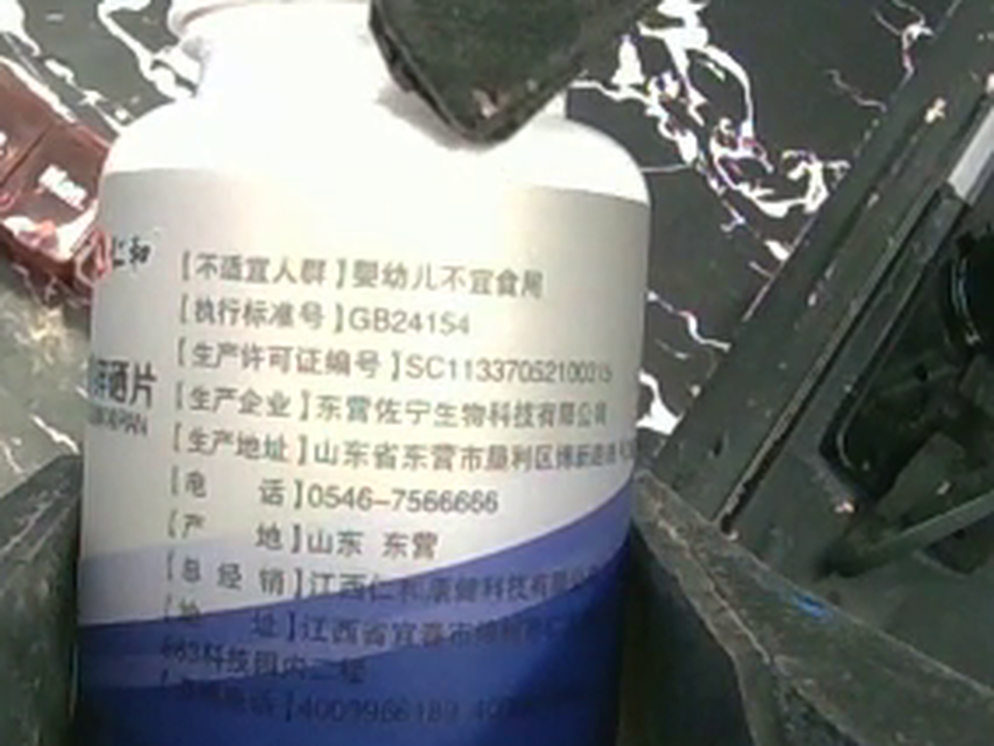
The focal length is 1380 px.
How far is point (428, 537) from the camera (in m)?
0.105
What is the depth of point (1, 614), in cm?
10.3
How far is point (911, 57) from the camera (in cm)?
54.5
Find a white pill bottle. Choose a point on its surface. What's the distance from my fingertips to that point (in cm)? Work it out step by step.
Where the fingertips would meet: pixel (349, 494), depth ~ 14.9 cm
White pill bottle: pixel (358, 492), depth ~ 10.4 cm
Forward = object depth - fingertip depth = 10.4 - 14.9 = -4.5 cm
Right of the fingertips ~ 0.1 cm
Down from the fingertips ~ -0.6 cm
Straight-line distance = sqrt(forward**2 + right**2 + down**2) = sqrt((-4.5)**2 + 0.1**2 + (-0.6)**2) = 4.5 cm
